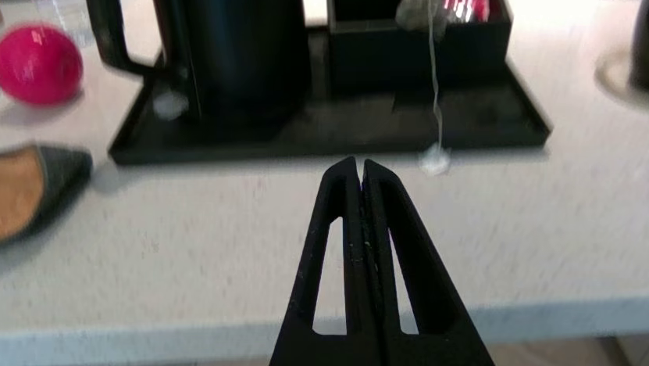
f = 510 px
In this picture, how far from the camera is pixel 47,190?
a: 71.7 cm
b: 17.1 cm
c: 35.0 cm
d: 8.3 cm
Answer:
c
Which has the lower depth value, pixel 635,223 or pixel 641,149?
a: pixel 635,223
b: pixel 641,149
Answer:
a
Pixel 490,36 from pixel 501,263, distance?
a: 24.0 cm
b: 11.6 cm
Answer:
a
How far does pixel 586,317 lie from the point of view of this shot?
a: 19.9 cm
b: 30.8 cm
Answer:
b
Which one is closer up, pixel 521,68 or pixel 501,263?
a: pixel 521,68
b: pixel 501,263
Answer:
b
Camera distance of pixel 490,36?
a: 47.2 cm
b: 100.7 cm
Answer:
a
